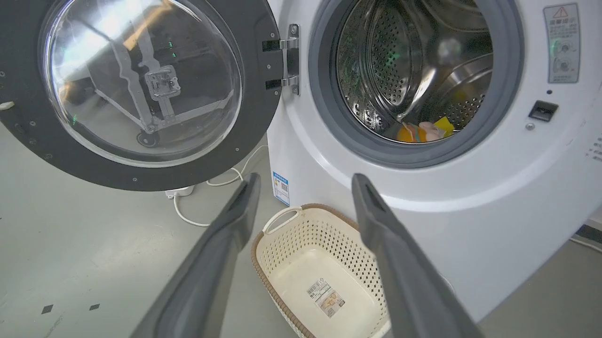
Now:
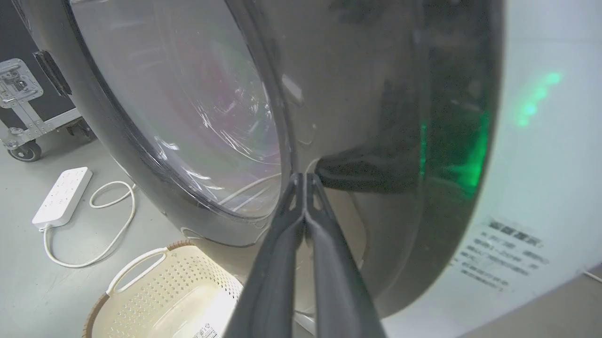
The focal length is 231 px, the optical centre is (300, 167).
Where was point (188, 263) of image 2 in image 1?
[308, 225]
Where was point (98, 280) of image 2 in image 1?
hidden
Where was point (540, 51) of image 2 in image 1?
out of view
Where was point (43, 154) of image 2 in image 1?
[160, 143]
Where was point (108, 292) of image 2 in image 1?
[263, 230]
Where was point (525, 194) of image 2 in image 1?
out of view
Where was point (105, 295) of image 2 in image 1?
[261, 232]
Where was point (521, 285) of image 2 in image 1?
out of view
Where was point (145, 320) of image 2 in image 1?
[273, 266]
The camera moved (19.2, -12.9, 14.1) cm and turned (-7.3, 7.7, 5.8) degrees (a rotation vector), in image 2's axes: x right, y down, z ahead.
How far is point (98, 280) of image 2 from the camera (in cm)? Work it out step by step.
Match in image 1: hidden, so can't triangulate
Depth ~ 54.8 cm
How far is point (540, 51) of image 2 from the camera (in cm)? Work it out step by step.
Match in image 1: out of view, so can't triangulate
Depth ~ 6.2 cm
